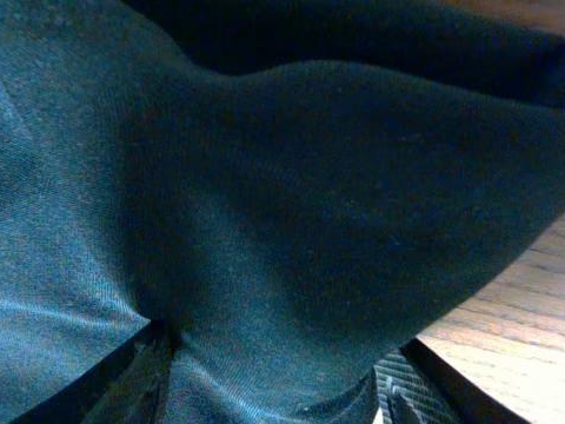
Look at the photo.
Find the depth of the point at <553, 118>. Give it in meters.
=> It's about 0.063 m away.
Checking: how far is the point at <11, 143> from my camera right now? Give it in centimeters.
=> 8.0 cm from the camera.
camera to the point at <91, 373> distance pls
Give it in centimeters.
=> Looks like 6.1 cm.
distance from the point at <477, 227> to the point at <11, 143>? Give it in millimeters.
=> approx 98 mm
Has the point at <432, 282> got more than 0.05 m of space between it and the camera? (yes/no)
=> yes
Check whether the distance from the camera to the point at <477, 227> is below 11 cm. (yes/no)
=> yes
